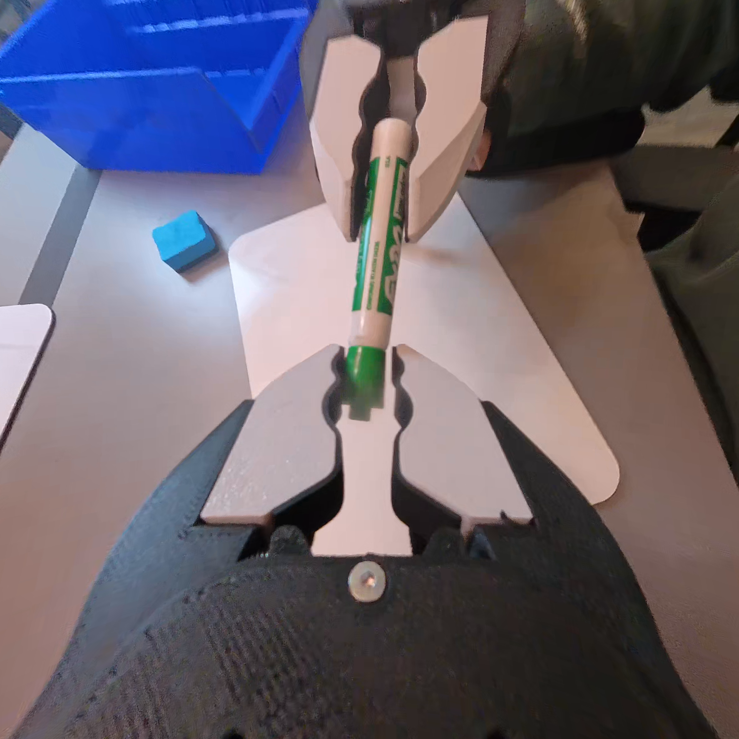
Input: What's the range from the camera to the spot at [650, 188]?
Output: 34.2 centimeters
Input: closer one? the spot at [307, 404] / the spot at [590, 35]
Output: the spot at [307, 404]
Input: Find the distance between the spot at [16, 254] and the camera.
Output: 37.0 centimeters
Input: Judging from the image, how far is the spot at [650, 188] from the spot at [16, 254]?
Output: 73.5 centimeters
